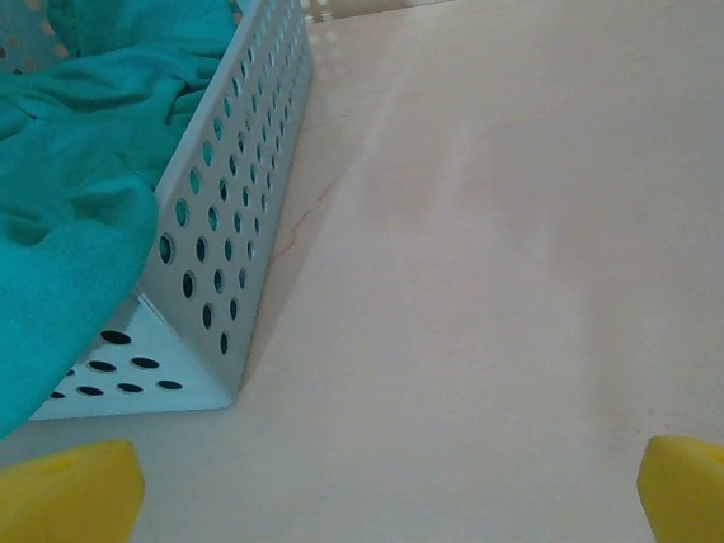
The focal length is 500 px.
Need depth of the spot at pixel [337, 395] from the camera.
7.0 inches
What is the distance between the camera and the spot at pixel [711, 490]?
2.8 inches
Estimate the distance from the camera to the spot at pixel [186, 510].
6.3 inches
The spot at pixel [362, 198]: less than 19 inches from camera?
yes
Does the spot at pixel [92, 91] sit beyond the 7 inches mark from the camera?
yes
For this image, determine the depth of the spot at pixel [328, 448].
6.5 inches
